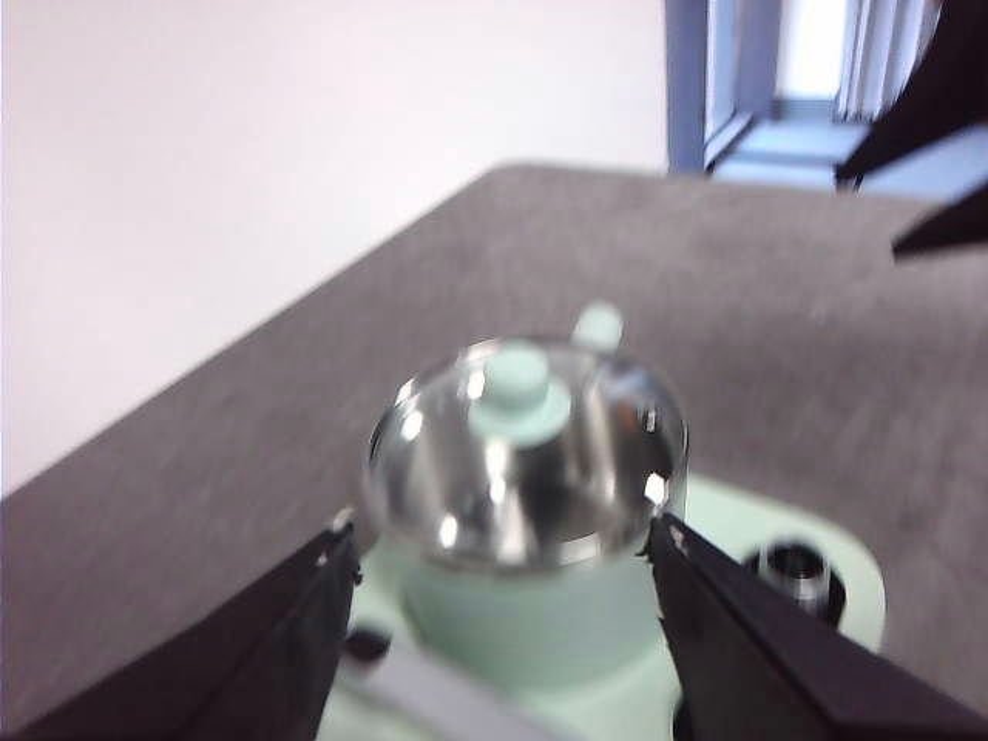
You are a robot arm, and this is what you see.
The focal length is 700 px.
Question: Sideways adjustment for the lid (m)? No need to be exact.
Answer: 0.01 m to the right

